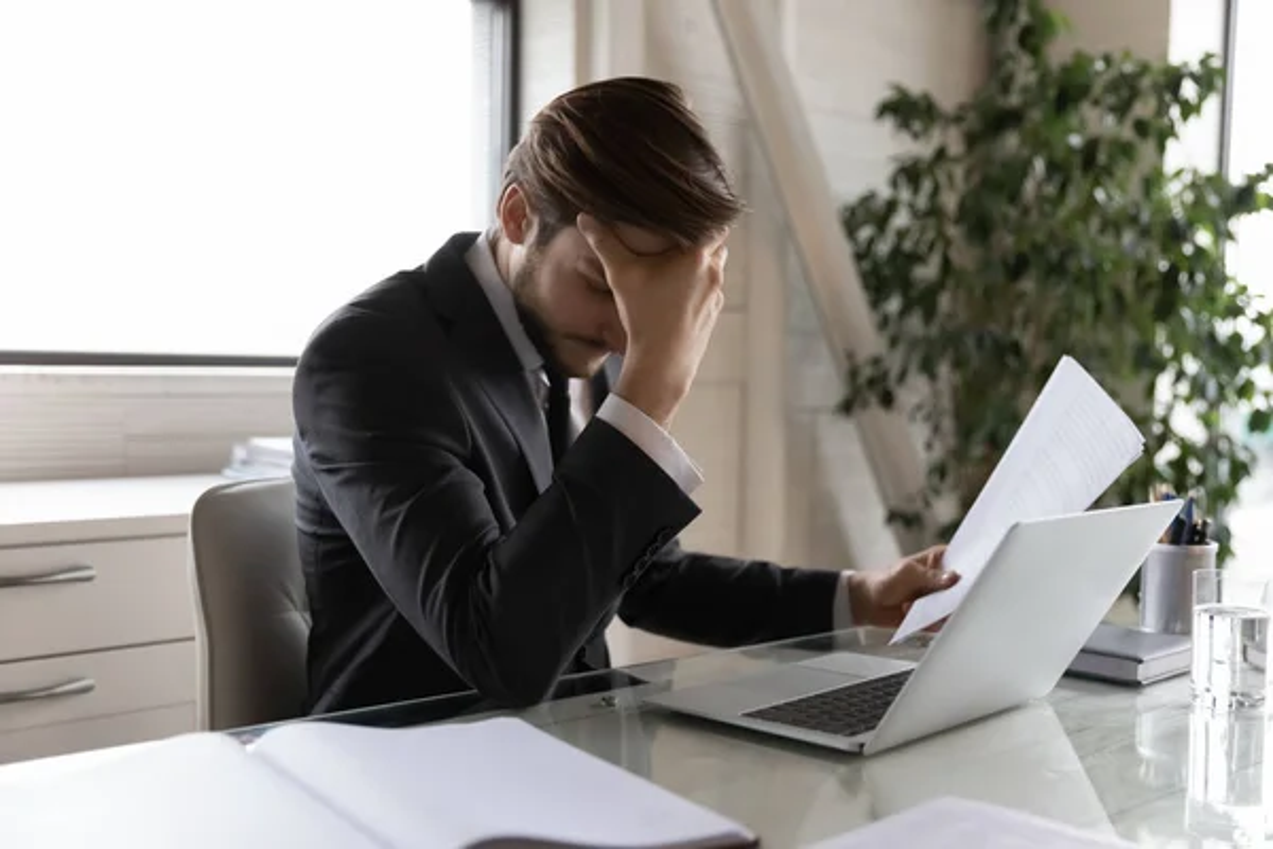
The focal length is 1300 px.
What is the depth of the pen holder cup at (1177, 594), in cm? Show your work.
Endpoints: (1178, 545), (1178, 635)
Actual size ≈ 8.7 cm
Size in the image = 635 - 545 = 90 px
Depth = focal length × actual size / size in the image = 1300 × 8.7 / 90 = 125.7 cm
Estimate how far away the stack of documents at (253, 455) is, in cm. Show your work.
Endpoints: (221, 472), (291, 469)
Actual size ≈ 11.7 cm
Size in the image = √((291 - 221)² + (472 - 469)²) = 70 px
Depth = focal length × actual size / size in the image = 1300 × 11.7 / 70 = 217.3 cm
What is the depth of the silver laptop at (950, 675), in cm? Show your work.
Endpoints: (721, 723), (1182, 504)
Actual size ≈ 37.7 cm
Size in the image = √((1182 - 721)² + (723 - 504)²) = 510 px
Depth = focal length × actual size / size in the image = 1300 × 37.7 / 510 = 96.1 cm
